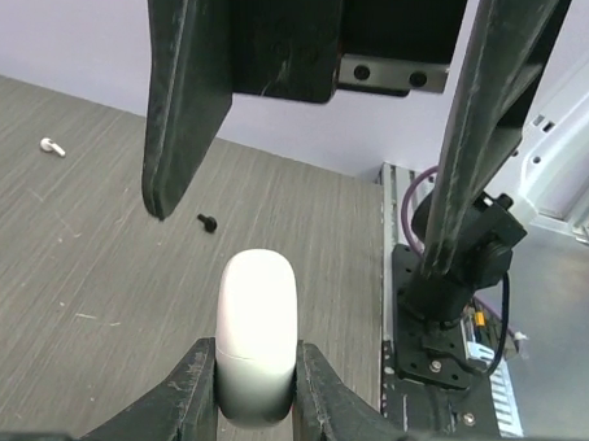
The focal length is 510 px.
Hey, which is nearer the camera, the charging case at (257, 305) or the tabletop at (38, 266)?

charging case

How wide must the gripper open to fit around the charging case at (257, 305)? (Unit: centimetres) Just the number.

2.0

From the charging case at (257, 305), how far is the tabletop at (38, 266)? (Unit: centimetres) Just the number.

40.2

